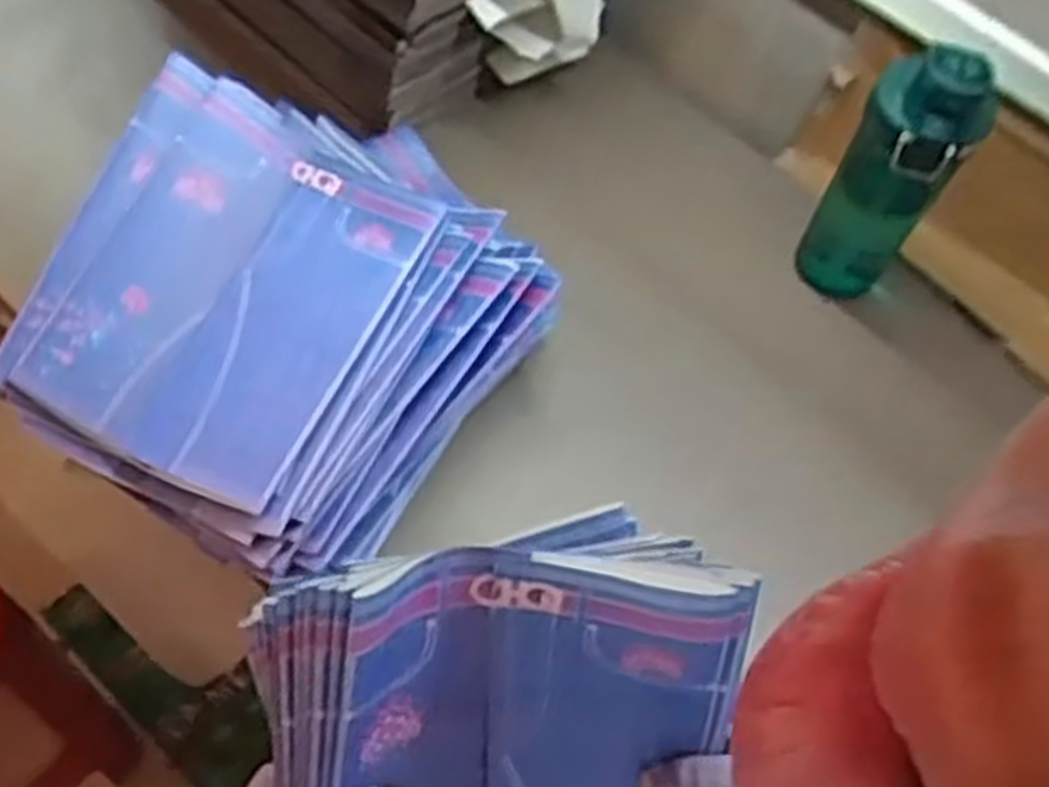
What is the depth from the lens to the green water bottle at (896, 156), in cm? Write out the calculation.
Opposite edges: (977, 52), (804, 283)
Actual size across the line of sight ≈ 21.6 cm
Apparent size = √((977 - 804)² + (283 - 52)²) = 289 px
Focal length ≈ 1150 px
Distance from the camera = focal length × actual size / apparent size = 1150 × 21.6 / 289 = 86.0 cm
